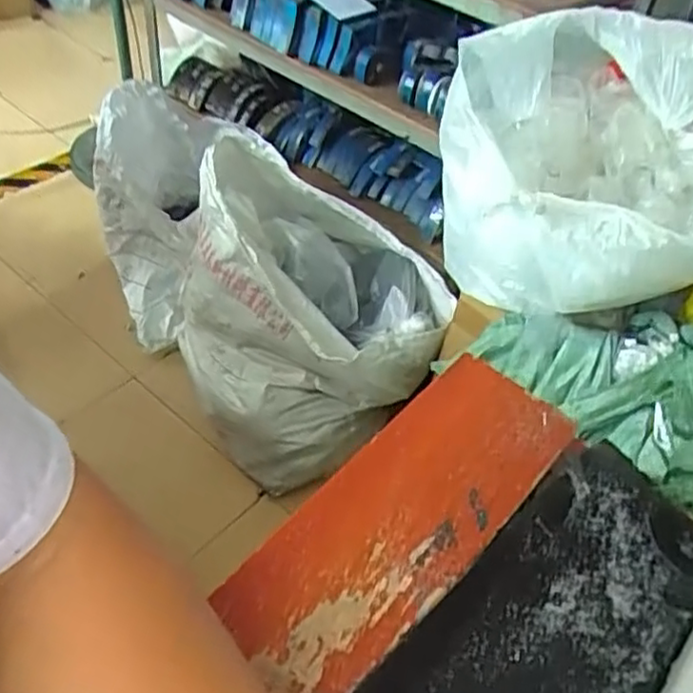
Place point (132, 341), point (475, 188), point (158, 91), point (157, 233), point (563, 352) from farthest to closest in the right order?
point (132, 341) > point (157, 233) > point (158, 91) > point (563, 352) > point (475, 188)

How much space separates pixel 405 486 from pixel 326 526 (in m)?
0.066

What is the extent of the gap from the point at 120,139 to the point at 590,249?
0.936m

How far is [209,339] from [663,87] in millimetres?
990

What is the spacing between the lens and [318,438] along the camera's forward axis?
1.523 m

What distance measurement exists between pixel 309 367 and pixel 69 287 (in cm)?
80.3

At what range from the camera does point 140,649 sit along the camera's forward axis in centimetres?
29.8

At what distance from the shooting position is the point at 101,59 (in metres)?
2.034

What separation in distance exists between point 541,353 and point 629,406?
0.177m

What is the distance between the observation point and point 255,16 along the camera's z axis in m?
1.264

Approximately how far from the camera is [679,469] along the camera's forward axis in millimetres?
560

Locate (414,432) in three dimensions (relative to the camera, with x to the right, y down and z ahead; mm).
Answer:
(52, 65, 518)

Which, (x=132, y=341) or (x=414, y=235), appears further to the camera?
(x=132, y=341)

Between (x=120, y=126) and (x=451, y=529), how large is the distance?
1.191 metres

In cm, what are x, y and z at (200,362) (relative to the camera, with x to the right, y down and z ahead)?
(-32.9, 3.5, 154.2)

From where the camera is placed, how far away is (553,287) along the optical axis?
3.736 ft

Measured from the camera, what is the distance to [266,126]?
5.106 feet

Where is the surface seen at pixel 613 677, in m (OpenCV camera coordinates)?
(0.168, 0.208, 0.430)

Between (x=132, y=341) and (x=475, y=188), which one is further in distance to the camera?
(x=132, y=341)

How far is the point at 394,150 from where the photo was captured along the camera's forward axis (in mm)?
1512

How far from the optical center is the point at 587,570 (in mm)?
472

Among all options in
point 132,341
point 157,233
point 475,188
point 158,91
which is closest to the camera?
point 475,188

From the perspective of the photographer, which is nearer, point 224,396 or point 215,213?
point 215,213
